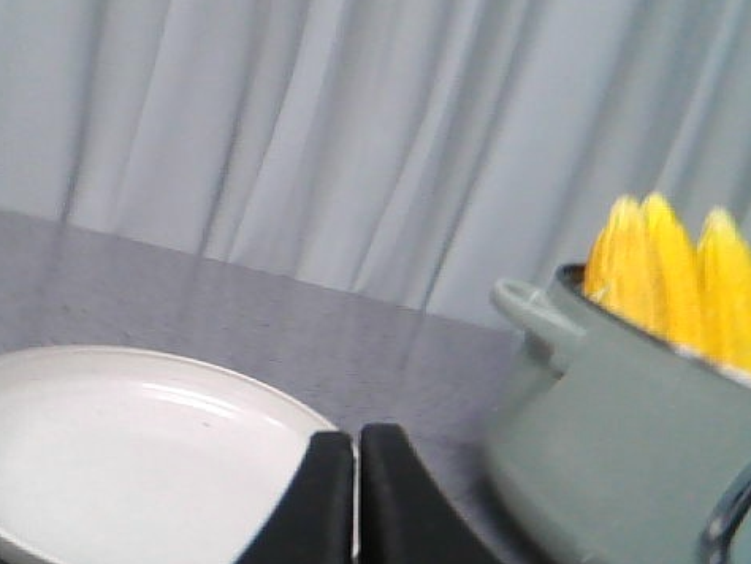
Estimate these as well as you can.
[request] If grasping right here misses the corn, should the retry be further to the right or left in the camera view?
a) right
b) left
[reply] a
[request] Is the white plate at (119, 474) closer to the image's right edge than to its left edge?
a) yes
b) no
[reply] b
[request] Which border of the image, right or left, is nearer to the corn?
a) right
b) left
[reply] a
